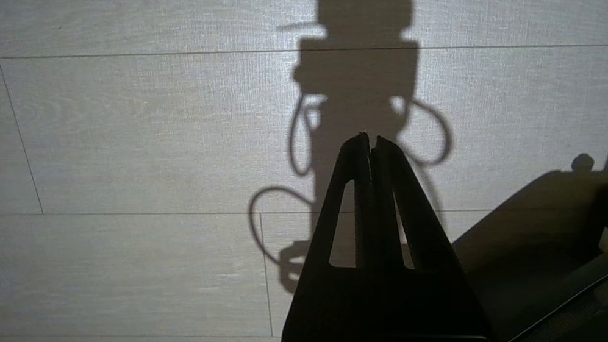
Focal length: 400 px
> Check which of point [520, 77] and point [114, 170] is farther from the camera.
point [114, 170]
> what depth is point [256, 188] at
I need it in millimeters. Digits only.
499
> Depth comparison between point [77, 326] and point [161, 64]: which is farther?
point [77, 326]
> Is distance camera to point [282, 203] smaller than 800mm? Write 1 for yes and 0 for no.
1
> I'd like the distance from the camera to point [280, 172]. I need it in millimeters. Digits only.
488
